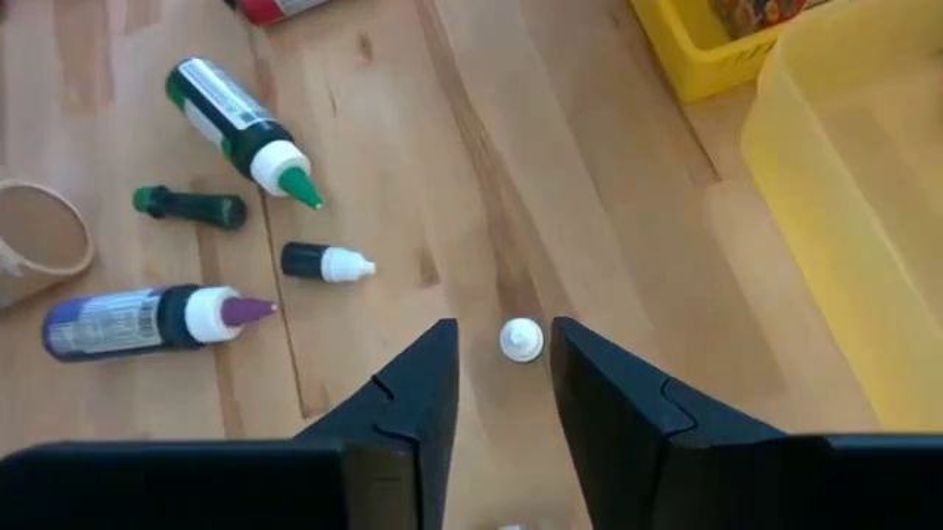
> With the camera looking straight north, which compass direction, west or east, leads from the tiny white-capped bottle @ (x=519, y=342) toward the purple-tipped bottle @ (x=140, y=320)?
West
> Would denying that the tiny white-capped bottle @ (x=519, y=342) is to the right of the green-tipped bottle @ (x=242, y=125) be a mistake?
Yes
